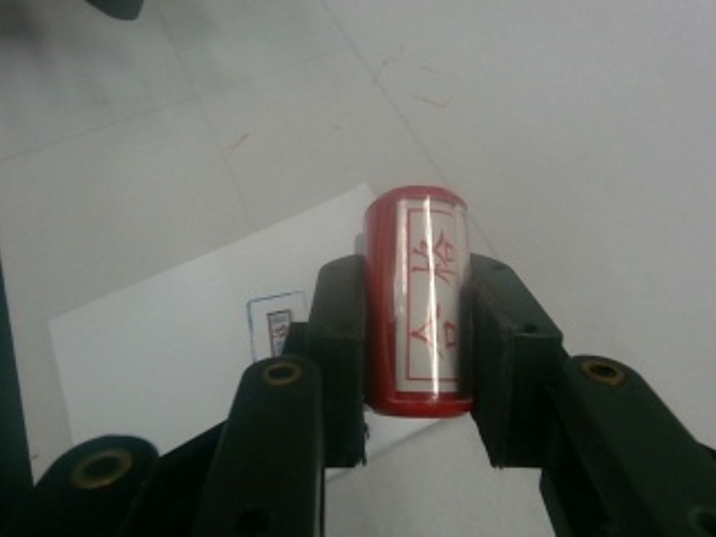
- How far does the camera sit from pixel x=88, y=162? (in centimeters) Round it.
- Approx. 24 cm
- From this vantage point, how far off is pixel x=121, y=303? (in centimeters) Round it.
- Approx. 20 cm
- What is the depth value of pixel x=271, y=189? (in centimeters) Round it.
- Approx. 23 cm
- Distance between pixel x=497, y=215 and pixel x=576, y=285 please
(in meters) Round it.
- Approx. 0.05 m
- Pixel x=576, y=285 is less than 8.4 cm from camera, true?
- No
